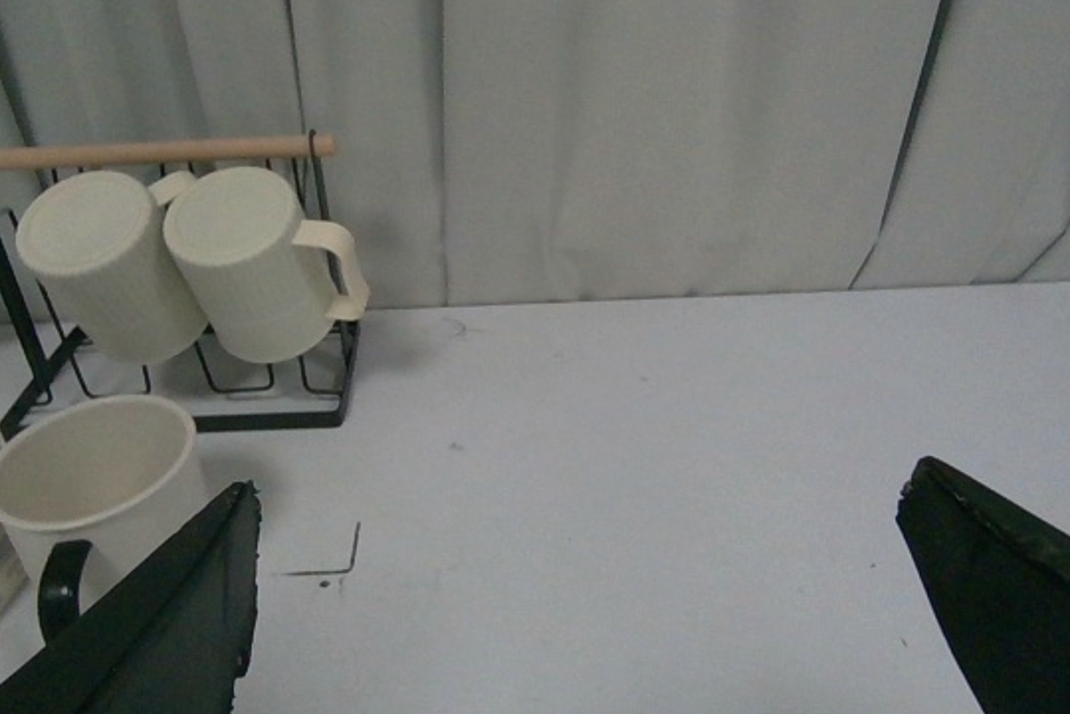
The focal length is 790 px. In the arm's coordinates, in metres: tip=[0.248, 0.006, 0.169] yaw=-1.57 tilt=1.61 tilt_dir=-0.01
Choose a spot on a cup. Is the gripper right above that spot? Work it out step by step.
Cup: at (248, 250)
Spot straight below the gripper: below the image
Gap right in the image: about -0.138 m
Gap up in the image: about 0.311 m
Image right, in the arm's axes = (cos(yaw), sin(yaw)) = (cos(-1.57), sin(-1.57)) = (0.001, -1.000)
Image up, in the arm's axes = (-sin(yaw), cos(yaw)) = (1.000, 0.001)
Move = gap right * image right + gap up * image up = -0.138 * (0.001, -1.000) + 0.311 * (1.000, 0.001) = (0.311, 0.138) m
New position = tip + move = (0.248, 0.006) + (0.311, 0.138) = (0.559, 0.144) m
Distance to move = sqrt(0.311^2 + 0.138^2) = 0.340 m
Lined up (within 0.02 m)? 0.340 >= 0.02, so no
